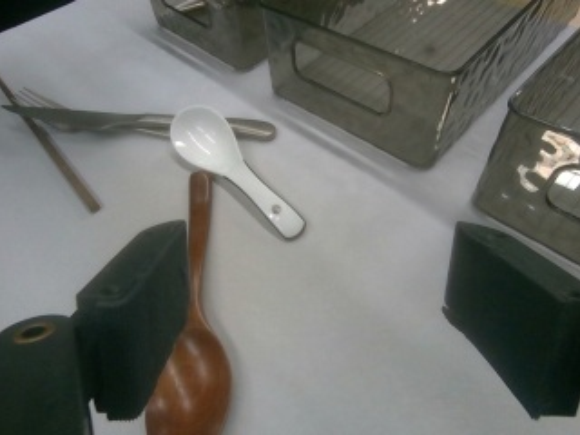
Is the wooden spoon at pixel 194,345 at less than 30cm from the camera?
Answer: Yes.
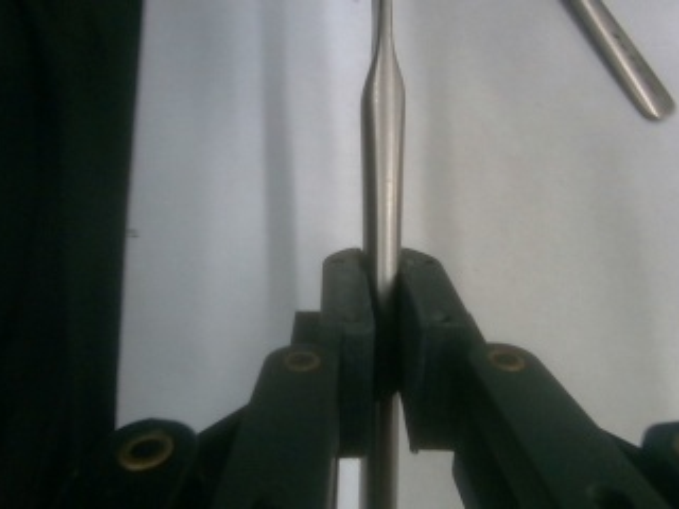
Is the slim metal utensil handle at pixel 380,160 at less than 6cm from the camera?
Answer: No.
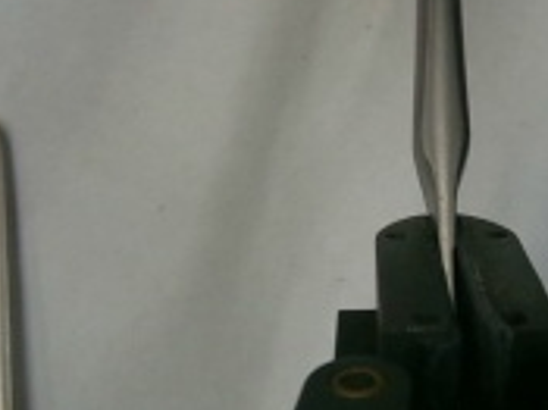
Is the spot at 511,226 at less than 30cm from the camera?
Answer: Yes.
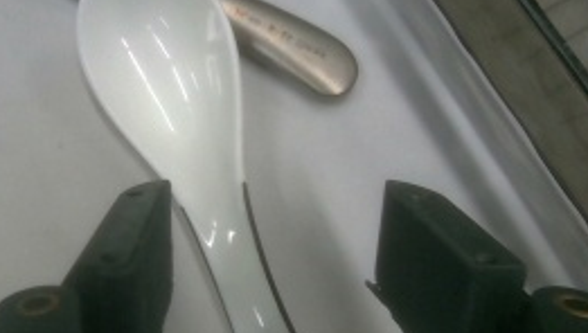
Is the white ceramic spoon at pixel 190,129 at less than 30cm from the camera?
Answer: Yes.
